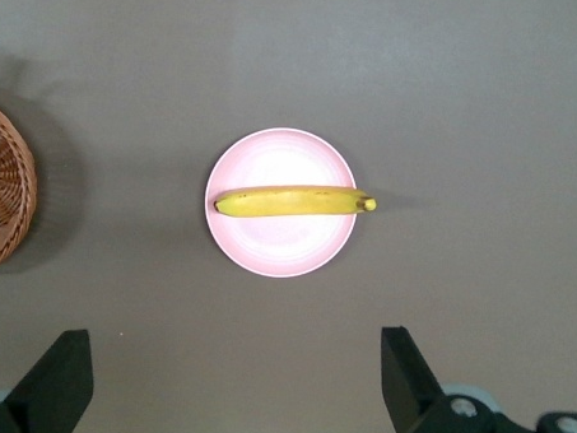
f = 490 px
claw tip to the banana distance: 435 millimetres
